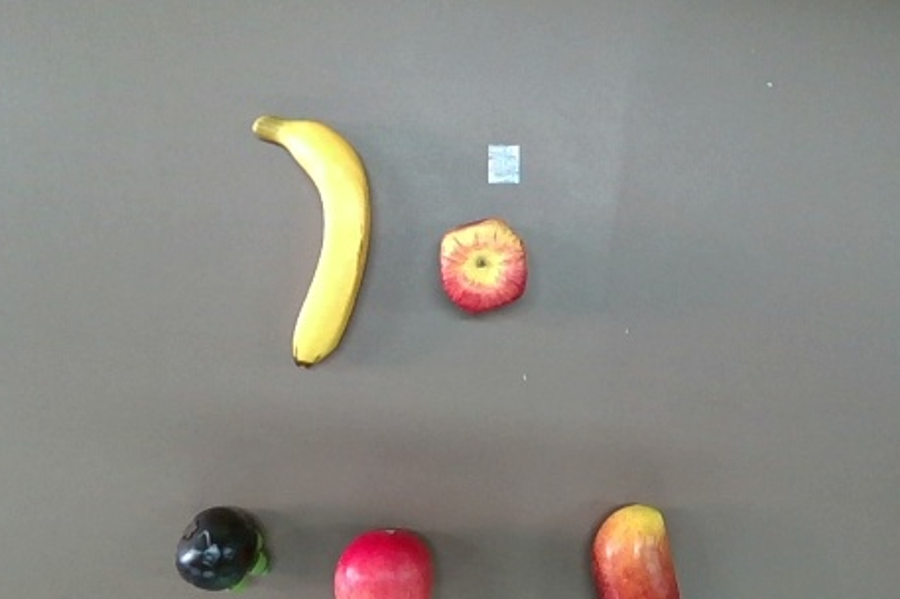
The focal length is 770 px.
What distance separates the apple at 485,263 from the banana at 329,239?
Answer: 11.7 centimeters
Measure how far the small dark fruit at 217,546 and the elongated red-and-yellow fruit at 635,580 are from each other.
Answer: 31.8 centimeters
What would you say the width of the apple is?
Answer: 6.6 centimeters
